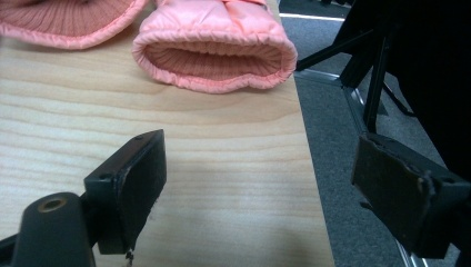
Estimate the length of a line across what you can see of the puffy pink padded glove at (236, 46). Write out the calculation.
Real size ≈ 9.3 cm
Edge pixels: (133, 46), (293, 46)
Size in the image = 293 − 133 = 160 px
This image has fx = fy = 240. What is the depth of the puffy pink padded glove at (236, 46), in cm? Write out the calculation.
Distance from the camera = focal length × real size ÷ size in the image = 240 × 9.3 ÷ 160 = 13.9 cm
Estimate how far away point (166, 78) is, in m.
0.16
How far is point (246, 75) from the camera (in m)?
0.16
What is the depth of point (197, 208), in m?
0.12
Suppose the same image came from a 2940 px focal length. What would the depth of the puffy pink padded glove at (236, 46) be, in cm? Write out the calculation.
Distance from the camera = focal length × real size ÷ size in the image = 2940 × 9.3 ÷ 160 = 170.9 cm
